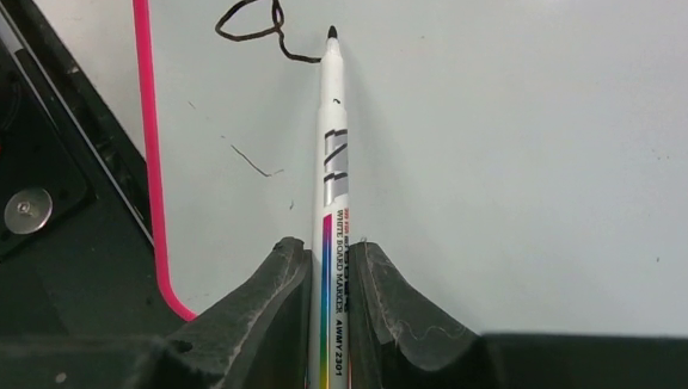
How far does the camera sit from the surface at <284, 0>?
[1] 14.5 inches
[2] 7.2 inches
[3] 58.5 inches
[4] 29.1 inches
[2] 7.2 inches

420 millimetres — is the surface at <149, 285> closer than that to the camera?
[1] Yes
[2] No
[1] Yes

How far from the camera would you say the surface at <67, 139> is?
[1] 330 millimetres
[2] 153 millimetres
[1] 330 millimetres

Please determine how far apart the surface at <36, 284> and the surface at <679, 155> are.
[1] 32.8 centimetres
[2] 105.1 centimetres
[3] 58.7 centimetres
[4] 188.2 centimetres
[1] 32.8 centimetres

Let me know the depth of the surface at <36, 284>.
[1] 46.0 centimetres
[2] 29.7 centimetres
[2] 29.7 centimetres

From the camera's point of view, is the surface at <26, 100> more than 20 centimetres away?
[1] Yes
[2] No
[1] Yes

